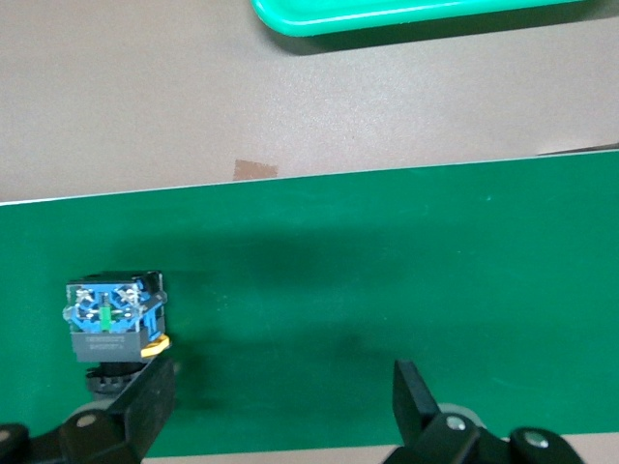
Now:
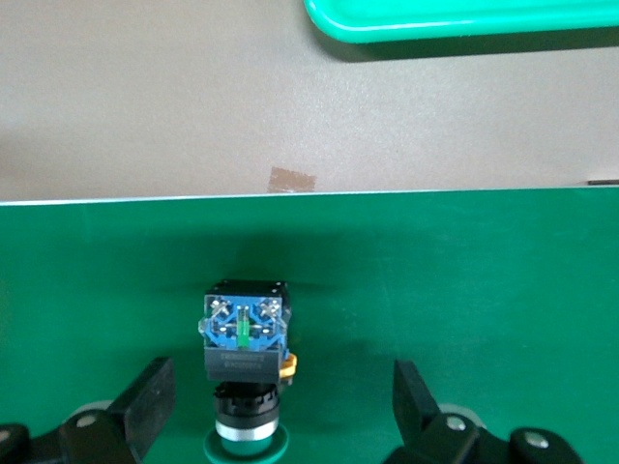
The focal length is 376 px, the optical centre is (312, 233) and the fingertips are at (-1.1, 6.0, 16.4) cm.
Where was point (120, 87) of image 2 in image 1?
[87, 92]
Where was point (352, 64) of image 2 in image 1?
[304, 57]
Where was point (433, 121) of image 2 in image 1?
[385, 106]
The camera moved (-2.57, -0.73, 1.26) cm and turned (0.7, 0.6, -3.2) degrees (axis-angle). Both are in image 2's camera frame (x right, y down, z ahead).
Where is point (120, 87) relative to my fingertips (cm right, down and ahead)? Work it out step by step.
Match in image 1: (87, 92)
Lens distortion: small
Corrected for the turn = (87, 92) rotated by (-0.7, -0.6, 3.2) degrees = (91, 84)
Disparity in x = 91 - 120 = -29 px
Pixels from centre = 91 - 312 = -221 px
Depth = (focal length * move right - pixels from centre * move ahead) / disparity = (376 * (-2.57) - (-221) * 1.26) / (-29) = (-966.32 - (-278.46)) / (-29) = -687.86 / (-29) = 23.7 cm
Right of the camera = (x - centre x) * depth / focal length = (120 - 312) * 23.7 / 376 = -12.1 cm
Down from the camera = (y - centre y) * depth / focal length = (87 - 233) * 23.7 / 376 = -9.2 cm
Offset = (right, down, depth) - fingertips = (-12.1, -9.2, 23.7) - (-1.1, 6.0, 16.4) = (-11.0, -15.2, 7.3) cm
Between the fingers? no
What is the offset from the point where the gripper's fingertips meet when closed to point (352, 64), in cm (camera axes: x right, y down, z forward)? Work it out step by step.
Match in image 1: (304, 57)
Lens distortion: small
Corrected for the turn = (304, 57) rotated by (-0.7, -0.6, 3.2) degrees = (310, 62)
Disparity in x = 310 - 352 = -42 px
Pixels from centre = 310 - 312 = -2 px
Depth = (focal length * move right - pixels from centre * move ahead) / disparity = (376 * (-2.57) - (-2) * 1.26) / (-42) = (-966.32 - (-2.52)) / (-42) = -963.8 / (-42) = 22.9 cm
Right of the camera = (x - centre x) * depth / focal length = (352 - 312) * 22.9 / 376 = 2.4 cm
Down from the camera = (y - centre y) * depth / focal length = (64 - 233) * 22.9 / 376 = -10.3 cm
Offset = (right, down, depth) - fingertips = (2.4, -10.3, 22.9) - (-1.1, 6.0, 16.4) = (3.5, -16.3, 6.5) cm
Between the fingers? no
